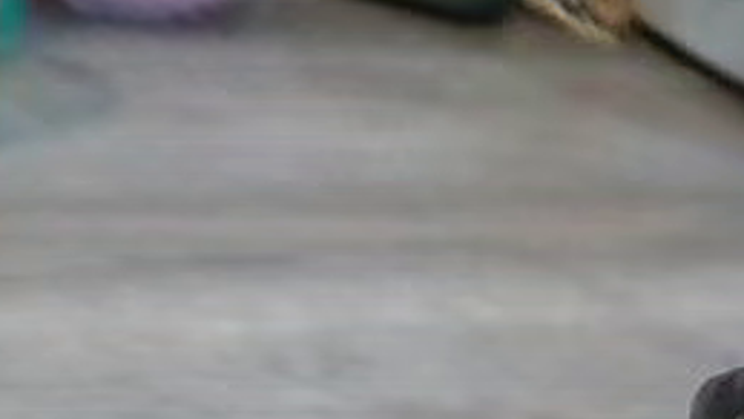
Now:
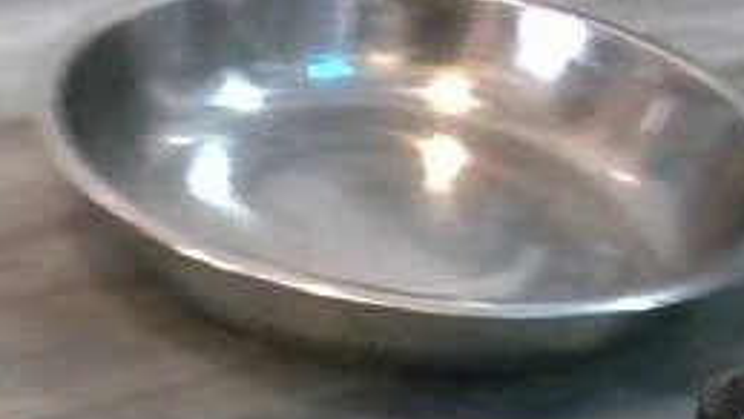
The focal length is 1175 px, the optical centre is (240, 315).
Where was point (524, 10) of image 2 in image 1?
out of view
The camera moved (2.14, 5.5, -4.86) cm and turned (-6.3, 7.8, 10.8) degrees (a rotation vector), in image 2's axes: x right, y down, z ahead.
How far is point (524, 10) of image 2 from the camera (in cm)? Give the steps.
Same point in image 1: out of view, so can't triangulate
Estimated depth ≈ 29.2 cm
